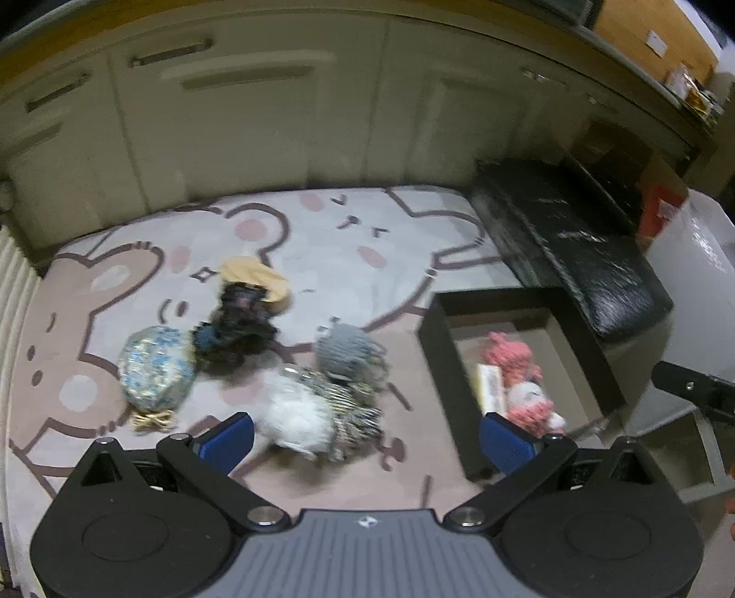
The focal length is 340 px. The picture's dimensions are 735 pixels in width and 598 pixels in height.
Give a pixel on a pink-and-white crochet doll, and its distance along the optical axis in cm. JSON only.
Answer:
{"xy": [533, 405], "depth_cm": 29.9}

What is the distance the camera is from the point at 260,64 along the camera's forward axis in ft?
1.000

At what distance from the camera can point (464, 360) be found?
0.378 meters

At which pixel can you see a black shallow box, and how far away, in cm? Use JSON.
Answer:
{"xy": [432, 331], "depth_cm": 34.8}

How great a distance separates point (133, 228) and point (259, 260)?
225 millimetres

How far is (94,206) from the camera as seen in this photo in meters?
0.378

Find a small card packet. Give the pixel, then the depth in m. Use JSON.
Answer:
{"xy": [492, 387], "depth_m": 0.300}

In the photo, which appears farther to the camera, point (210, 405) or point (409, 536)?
point (210, 405)

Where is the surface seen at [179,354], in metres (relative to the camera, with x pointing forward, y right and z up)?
(0.302, -0.184, -0.020)

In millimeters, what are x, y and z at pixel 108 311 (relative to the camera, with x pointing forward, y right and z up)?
(346, -329, 30)

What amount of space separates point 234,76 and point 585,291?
0.523 metres

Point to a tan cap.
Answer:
[257,276]

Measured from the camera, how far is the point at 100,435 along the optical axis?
0.875ft

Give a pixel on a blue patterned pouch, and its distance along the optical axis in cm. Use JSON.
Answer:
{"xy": [154, 368], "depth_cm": 28.7}

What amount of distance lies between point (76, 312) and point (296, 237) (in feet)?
1.081

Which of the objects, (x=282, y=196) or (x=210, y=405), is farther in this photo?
(x=282, y=196)

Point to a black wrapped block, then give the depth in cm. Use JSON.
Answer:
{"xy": [565, 249], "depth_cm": 40.8}

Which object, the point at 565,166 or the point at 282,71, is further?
the point at 565,166

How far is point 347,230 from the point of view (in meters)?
0.469

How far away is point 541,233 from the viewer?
1.381ft

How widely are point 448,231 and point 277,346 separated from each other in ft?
1.032

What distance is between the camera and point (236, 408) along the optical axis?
311mm

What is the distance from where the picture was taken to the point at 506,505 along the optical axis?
0.206 feet
